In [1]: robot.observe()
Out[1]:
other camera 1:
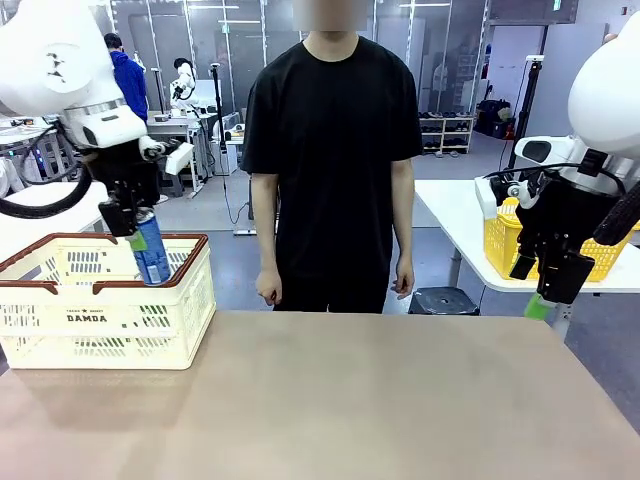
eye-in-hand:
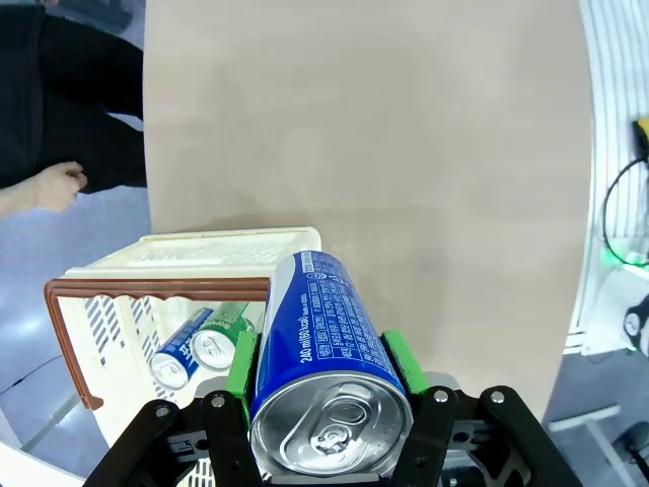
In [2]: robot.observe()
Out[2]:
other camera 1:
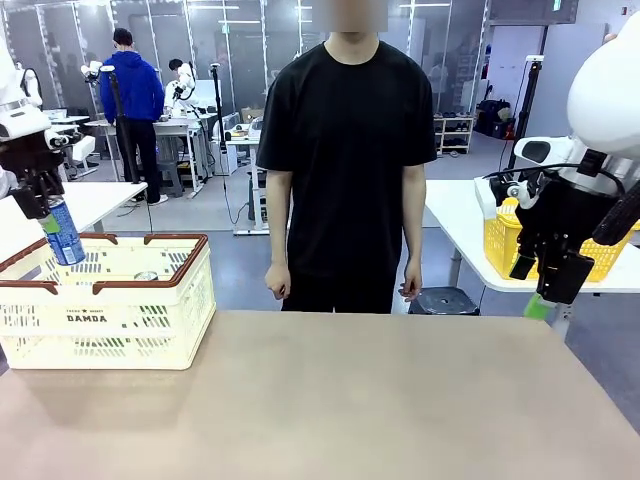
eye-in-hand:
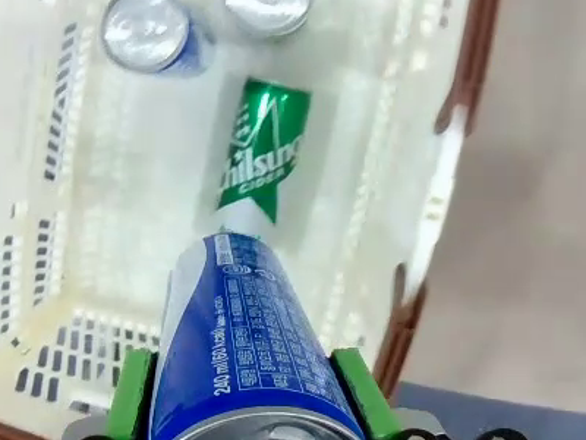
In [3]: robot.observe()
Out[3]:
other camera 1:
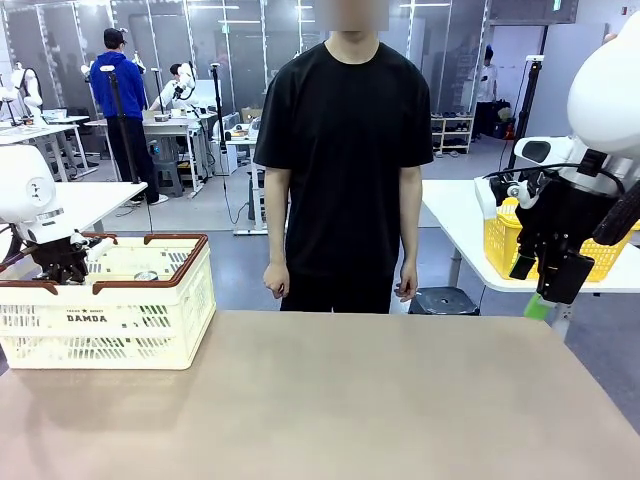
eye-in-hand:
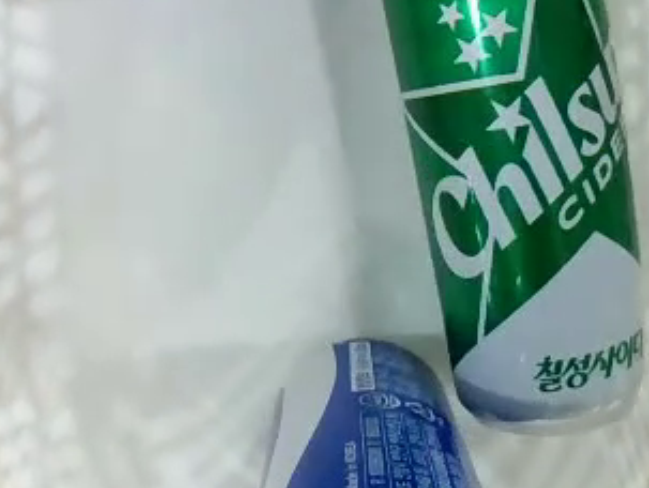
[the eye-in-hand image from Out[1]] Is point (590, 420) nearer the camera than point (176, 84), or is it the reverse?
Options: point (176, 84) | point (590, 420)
point (176, 84)
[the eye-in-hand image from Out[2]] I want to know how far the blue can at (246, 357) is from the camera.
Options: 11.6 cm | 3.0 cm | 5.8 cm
11.6 cm
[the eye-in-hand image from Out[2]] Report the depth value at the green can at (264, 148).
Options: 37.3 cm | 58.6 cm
37.3 cm
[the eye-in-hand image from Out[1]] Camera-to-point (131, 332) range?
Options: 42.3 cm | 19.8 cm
42.3 cm
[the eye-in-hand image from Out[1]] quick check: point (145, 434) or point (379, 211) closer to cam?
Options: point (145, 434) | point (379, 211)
point (145, 434)
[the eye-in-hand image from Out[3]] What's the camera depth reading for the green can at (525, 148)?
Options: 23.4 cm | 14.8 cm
14.8 cm
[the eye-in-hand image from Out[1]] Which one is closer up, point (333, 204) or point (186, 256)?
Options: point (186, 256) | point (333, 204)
point (186, 256)
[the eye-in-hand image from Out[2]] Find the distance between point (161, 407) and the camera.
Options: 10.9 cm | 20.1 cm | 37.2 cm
10.9 cm
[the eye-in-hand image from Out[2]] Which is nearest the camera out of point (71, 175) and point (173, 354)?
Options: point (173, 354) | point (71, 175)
point (173, 354)
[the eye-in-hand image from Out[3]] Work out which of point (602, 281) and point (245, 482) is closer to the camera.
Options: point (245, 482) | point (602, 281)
point (602, 281)
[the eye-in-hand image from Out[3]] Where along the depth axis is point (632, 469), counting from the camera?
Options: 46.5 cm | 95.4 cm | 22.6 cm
22.6 cm
